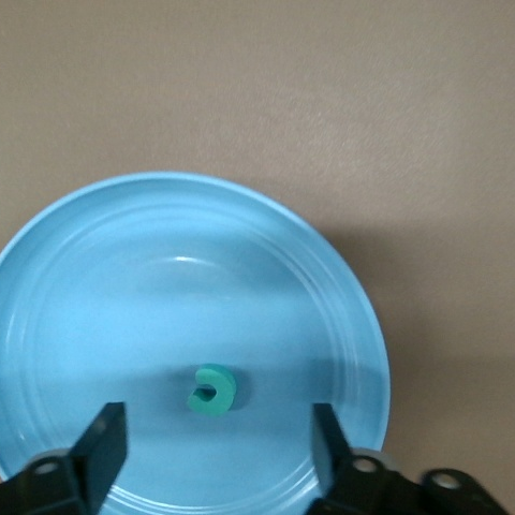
Is 60 mm more than the distance from the fingertips to the blue plate @ (x=59, y=247)?
A. No
B. Yes
A
